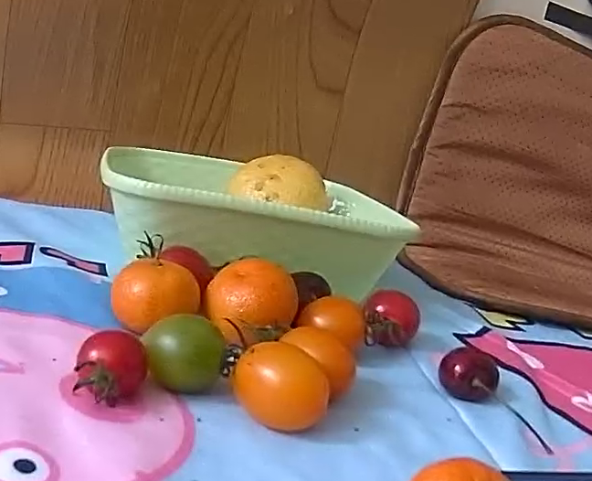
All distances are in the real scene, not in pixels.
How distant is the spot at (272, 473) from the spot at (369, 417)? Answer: About 63 mm.
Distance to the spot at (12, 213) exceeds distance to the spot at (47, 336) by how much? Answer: About 154 mm.
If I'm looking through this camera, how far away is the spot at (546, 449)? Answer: About 266 mm.
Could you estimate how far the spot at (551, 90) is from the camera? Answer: About 568 mm.
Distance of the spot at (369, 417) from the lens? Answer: About 260 mm.
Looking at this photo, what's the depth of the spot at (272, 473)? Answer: About 210 mm.
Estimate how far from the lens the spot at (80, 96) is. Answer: About 500 mm.
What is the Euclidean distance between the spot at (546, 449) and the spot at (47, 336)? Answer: About 215 mm.
